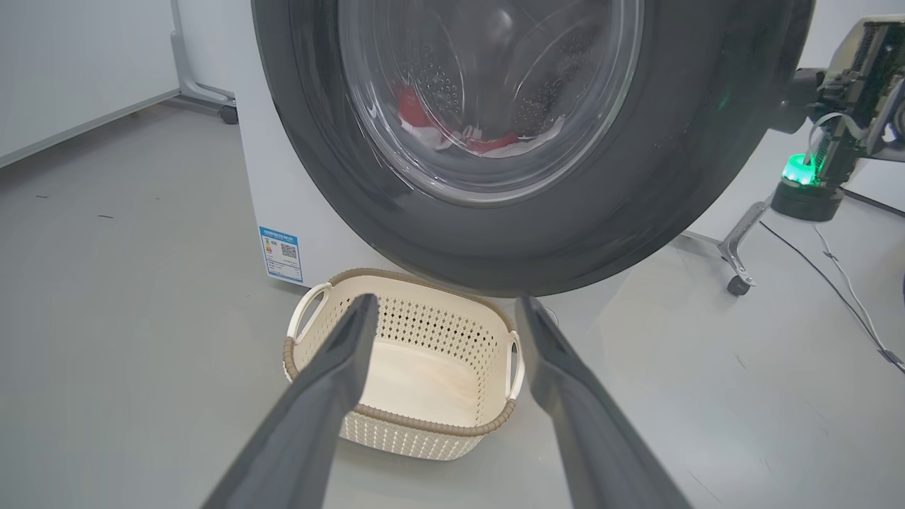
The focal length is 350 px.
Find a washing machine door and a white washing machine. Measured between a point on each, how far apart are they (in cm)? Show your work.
Washing machine door: pixel (672, 176), depth ≈ 26.5 cm
White washing machine: pixel (283, 176), depth ≈ 50.9 cm
Offset in the image plane ≈ 42.6 cm
Depth offset = 50.9 − 26.5 = 24.4 cm
Straight-line distance = √(offset in the image plane² + depth offset²) = √(42.6² + 24.4²) = 49.1 cm
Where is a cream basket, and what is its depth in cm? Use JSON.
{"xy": [395, 425], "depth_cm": 38.4}
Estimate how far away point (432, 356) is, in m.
0.634
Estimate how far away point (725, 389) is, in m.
0.748
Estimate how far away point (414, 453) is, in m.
0.462
